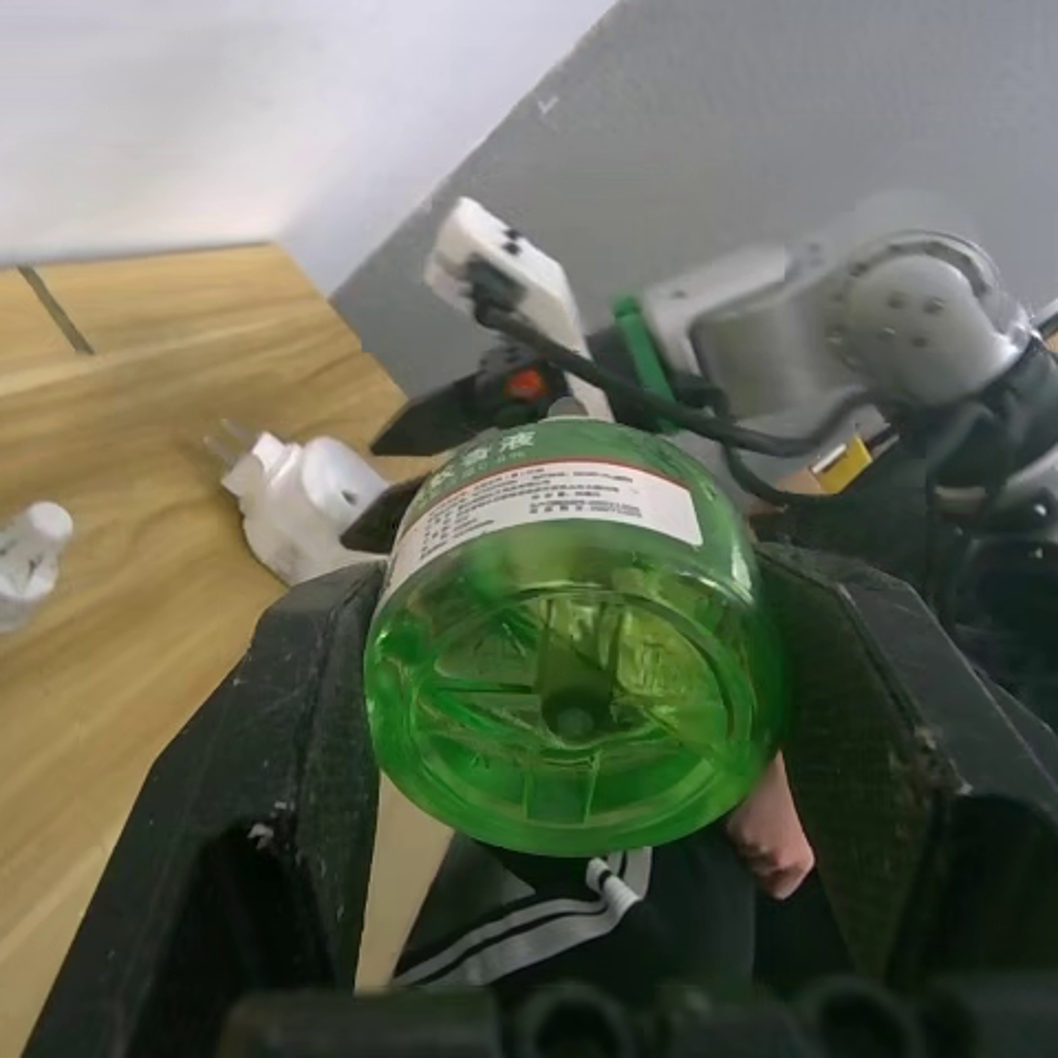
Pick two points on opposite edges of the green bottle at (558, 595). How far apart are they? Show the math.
Actual size ≈ 4.9 cm
Edges: (529, 425), (603, 851)
Size in the image = √((603 − 529)² + (851 − 425)²) = 432 px
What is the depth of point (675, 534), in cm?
8.6
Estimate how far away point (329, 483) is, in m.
0.359
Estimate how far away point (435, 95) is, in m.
0.530
